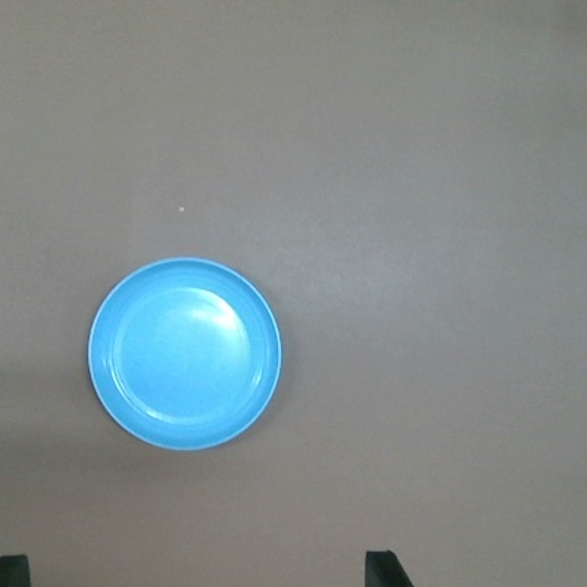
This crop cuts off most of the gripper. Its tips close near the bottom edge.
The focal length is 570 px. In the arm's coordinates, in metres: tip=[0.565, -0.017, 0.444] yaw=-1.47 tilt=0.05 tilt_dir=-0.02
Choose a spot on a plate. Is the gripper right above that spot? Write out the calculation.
Plate: pixel (184, 342)
Spot straight below the gripper: (219, 386)
Offset right in the picture ≈ -0.036 m
Offset up in the picture ≈ 0.047 m
Picture right, in the arm's axes = (cos(yaw), sin(yaw)) = (cos(-1.47), sin(-1.47)) = (0.101, -0.995)
Picture up, in the arm's axes = (-sin(yaw), cos(yaw)) = (0.995, 0.101)
Move = offset right * picture right + offset up * picture up = -0.036 * (0.101, -0.995) + 0.047 * (0.995, 0.101) = (0.043, 0.041) m
New position = tip + move = (0.565, -0.017) + (0.043, 0.041) = (0.608, 0.024) m
Distance to move = sqrt(0.043^2 + 0.041^2) = 0.059 m
Lined up (within 0.02 m)? 0.059 >= 0.02, so no
